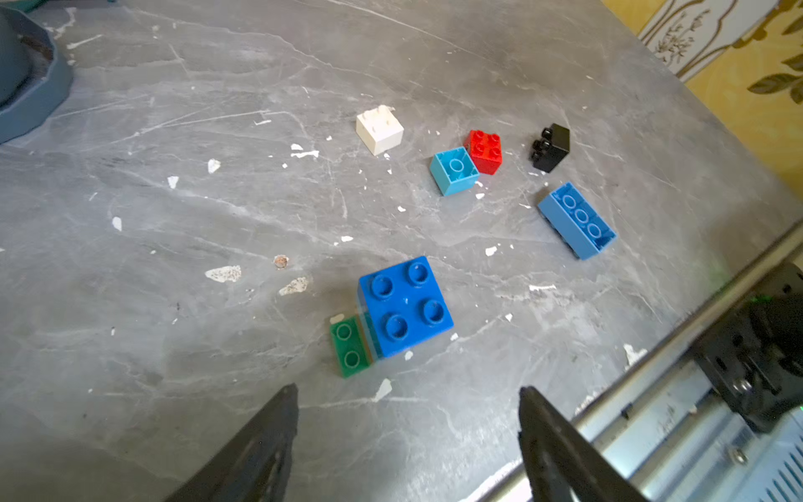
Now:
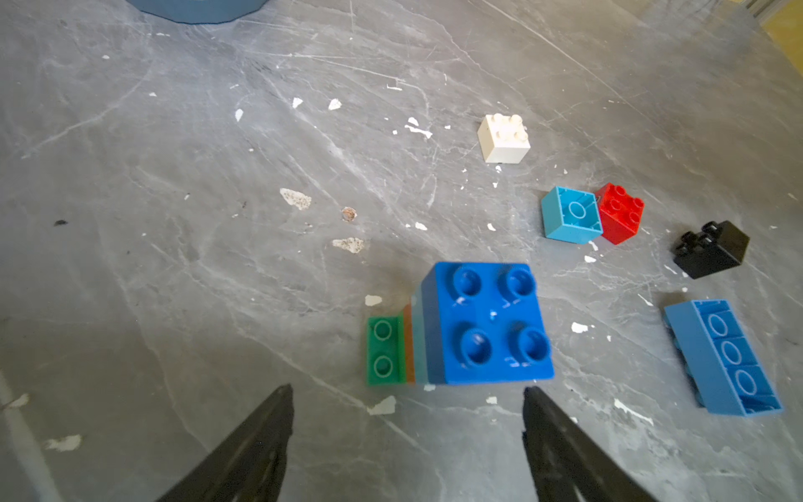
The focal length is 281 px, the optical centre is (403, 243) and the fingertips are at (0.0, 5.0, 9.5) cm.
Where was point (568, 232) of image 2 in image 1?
[457, 185]
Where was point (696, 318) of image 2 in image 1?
[556, 204]
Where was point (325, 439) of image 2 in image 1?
[352, 440]
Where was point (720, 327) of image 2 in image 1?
[571, 202]
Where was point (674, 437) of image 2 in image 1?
[569, 288]
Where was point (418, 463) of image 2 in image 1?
[424, 409]
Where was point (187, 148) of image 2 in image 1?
[81, 286]
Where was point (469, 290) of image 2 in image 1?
[386, 290]
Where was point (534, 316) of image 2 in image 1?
[433, 290]
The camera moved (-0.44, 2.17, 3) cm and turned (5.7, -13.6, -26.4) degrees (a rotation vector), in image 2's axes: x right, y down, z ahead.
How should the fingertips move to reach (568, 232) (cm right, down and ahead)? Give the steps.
In image 1: (457, 185)
Lens distortion: small, but non-square pixels can throw off triangulation
Estimated depth ≈ 20.1 cm
Right of the camera = (x - centre x) × depth / focal length = (568 - 403) × 20.1 / 281 = 11.8 cm
Down from the camera = (y - centre y) × depth / focal length = (232 - 243) × 20.1 / 281 = -0.8 cm
From the fingertips = (right, down, depth) - fingertips = (11.8, -0.8, 20.1) - (0.0, 5.0, 9.5) = (11.8, -5.8, 10.6) cm
Between the fingers? no
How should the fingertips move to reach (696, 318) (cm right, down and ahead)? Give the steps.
In image 1: (556, 204)
Lens distortion: small
With the camera's turn undone = (556, 204) rotated by (-5.7, 13.6, 26.4) degrees = (651, 329)
Disparity in x = 651 - 696 = -45 px
Pixels from centre = 651 - 403 = 248 px
Depth = (focal length × move right - pixels from centre × move ahead) / disparity = (281 × (-0.44) - 248 × 3) / (-45) = (-123.64 - 744) / (-45) = -867.64 / (-45) = 19.3 cm
Right of the camera ≈ 20.2 cm
Down from the camera ≈ 4.8 cm
From the fingertips = (right, down, depth) - fingertips = (20.2, 4.8, 19.3) - (0.0, 5.0, 9.5) = (20.2, -0.2, 9.8) cm
Between the fingers? no
